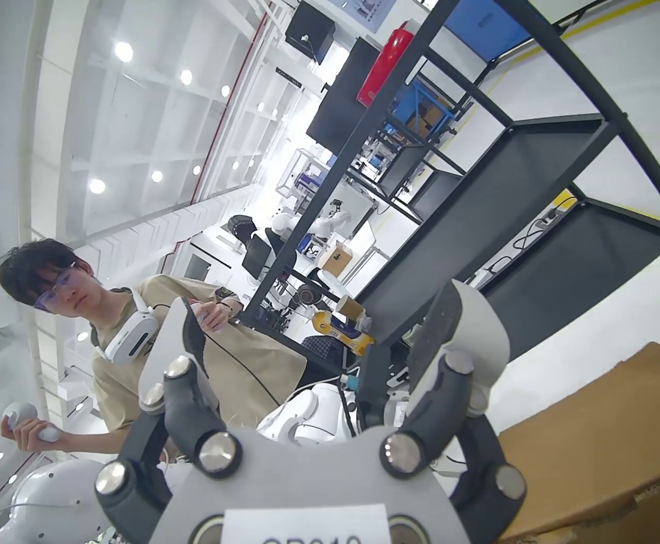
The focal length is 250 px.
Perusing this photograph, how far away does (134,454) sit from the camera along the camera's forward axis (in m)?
0.066

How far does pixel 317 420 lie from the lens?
1.263 ft

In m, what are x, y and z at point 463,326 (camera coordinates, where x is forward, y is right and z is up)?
(0.077, 0.044, -0.017)

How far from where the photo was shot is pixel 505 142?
2.134 feet

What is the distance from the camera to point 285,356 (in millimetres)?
788

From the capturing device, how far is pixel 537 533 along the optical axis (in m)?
0.171

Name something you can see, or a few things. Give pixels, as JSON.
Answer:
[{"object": "red cylinder", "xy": [386, 67]}]

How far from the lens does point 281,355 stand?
2.576 feet

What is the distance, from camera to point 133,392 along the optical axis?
69.4 centimetres

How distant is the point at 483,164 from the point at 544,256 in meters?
0.352

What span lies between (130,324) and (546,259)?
122.4 centimetres

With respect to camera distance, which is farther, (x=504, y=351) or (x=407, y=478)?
(x=504, y=351)

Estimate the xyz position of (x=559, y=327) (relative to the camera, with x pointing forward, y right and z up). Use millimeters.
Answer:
(603, 601, -135)

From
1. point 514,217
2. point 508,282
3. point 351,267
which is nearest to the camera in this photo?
point 514,217

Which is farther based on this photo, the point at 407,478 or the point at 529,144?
the point at 529,144

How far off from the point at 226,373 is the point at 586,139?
3.224 feet

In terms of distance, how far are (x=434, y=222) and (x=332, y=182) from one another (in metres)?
0.430

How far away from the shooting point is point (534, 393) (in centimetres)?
37.0
